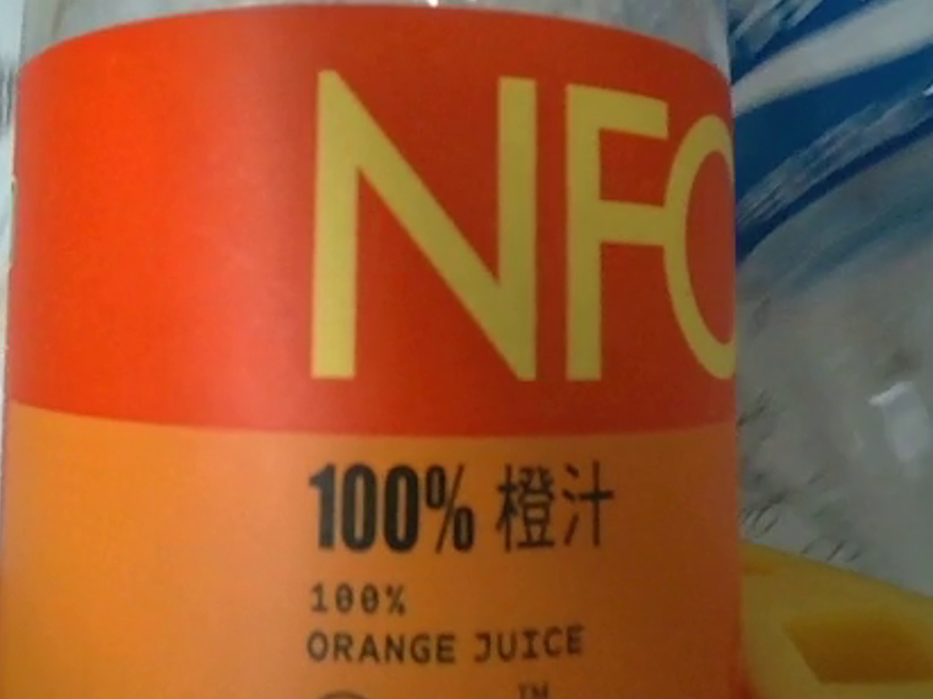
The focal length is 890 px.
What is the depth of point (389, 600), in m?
0.050
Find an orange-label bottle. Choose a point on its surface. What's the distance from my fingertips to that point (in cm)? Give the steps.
Where the fingertips would meet: pixel (353, 573), depth ~ 9.3 cm
Orange-label bottle: pixel (368, 457), depth ~ 5.1 cm
Forward = object depth - fingertip depth = 5.1 - 9.3 = -4.2 cm
Right of the fingertips ~ 0.0 cm
Down from the fingertips ~ -2.3 cm
Distance = sqrt(forward**2 + right**2 + down**2) = sqrt((-4.2)**2 + 0.0**2 + (-2.3)**2) = 4.8 cm
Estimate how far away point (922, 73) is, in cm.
9.4
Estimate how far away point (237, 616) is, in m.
0.051
